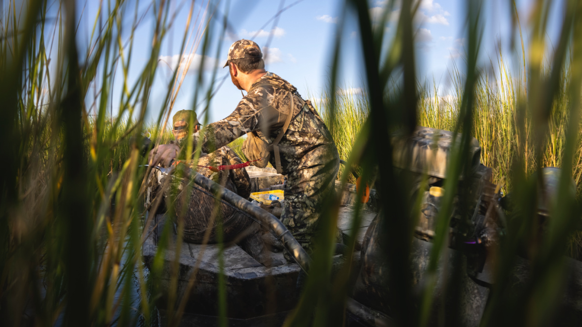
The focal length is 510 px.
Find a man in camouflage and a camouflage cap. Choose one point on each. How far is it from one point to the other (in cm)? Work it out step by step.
Man in camouflage: at (293, 146), depth ≈ 280.8 cm
Camouflage cap: at (241, 51), depth ≈ 277.8 cm
Gap across the image ≈ 58.9 cm
Depth gap = 280.8 - 277.8 = 3.0 cm
Distance = √(gap across the image² + depth gap²) = √(58.9² + 3.0²) = 59.0 cm
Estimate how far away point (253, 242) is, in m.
3.032
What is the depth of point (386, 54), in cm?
85.3
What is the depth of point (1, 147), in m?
0.876
